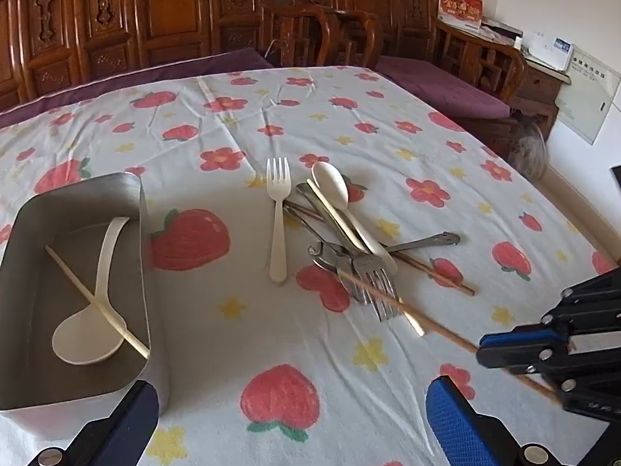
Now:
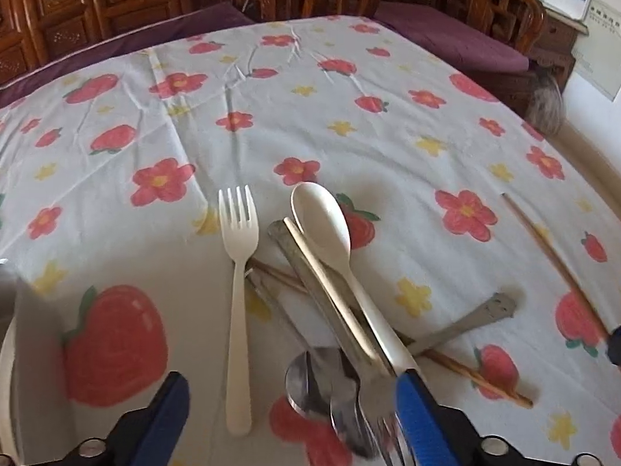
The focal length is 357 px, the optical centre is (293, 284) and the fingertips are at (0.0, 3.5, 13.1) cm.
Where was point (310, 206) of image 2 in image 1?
[324, 176]
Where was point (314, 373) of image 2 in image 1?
[326, 254]
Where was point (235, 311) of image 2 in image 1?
[277, 223]
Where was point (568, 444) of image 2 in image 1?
[507, 325]
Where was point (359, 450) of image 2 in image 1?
[355, 297]
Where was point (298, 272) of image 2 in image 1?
[316, 208]
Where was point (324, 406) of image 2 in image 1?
[333, 269]
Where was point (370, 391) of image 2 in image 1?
[362, 260]
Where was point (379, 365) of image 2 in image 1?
[365, 252]
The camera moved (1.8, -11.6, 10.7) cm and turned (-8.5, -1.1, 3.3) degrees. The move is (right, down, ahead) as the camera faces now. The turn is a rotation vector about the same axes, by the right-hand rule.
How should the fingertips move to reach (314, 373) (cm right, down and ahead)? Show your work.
In image 1: (326, 254)
Lens distortion: small
Without the rotation = (326, 254) rotated by (8.5, 1.1, -3.3) degrees = (330, 197)
Parallax in y = 197 - 373 = -176 px
Pixels from centre = 197 - 284 = -87 px
Depth = (focal length × move down - pixels from centre × move ahead) / parallax = (357 × (-11.6) - (-87) × 10.7) / (-176) = (-4141.2 - (-930.9)) / (-176) = -3210.3 / (-176) = 18.2 cm
Right of the camera = (x - centre x) × depth / focal length = (314 - 293) × 18.2 / 357 = 1.1 cm
Down from the camera = (y - centre y) × depth / focal length = (373 - 284) × 18.2 / 357 = 4.5 cm
From the fingertips = (right, down, depth) - fingertips = (1.1, 4.5, 18.2) - (0.0, 3.5, 13.1) = (1.1, 1.0, 5.1) cm
Would the fingertips close on that exact spot? no
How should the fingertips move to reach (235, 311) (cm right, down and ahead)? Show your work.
In image 1: (277, 223)
Lens distortion: small
Without the rotation = (277, 223) rotated by (8.5, 1.1, -3.3) degrees = (278, 168)
Parallax in y = 168 - 311 = -143 px
Pixels from centre = 168 - 284 = -116 px
Depth = (focal length × move down - pixels from centre × move ahead) / parallax = (357 × (-11.6) - (-116) × 10.7) / (-143) = (-4141.2 - (-1241.2)) / (-143) = -2900 / (-143) = 20.3 cm
Right of the camera = (x - centre x) × depth / focal length = (235 - 293) × 20.3 / 357 = -3.3 cm
Down from the camera = (y - centre y) × depth / focal length = (311 - 284) × 20.3 / 357 = 1.5 cm
From the fingertips = (right, down, depth) - fingertips = (-3.3, 1.5, 20.3) - (0.0, 3.5, 13.1) = (-3.3, -2.0, 7.2) cm
Would the fingertips close on that exact spot? no
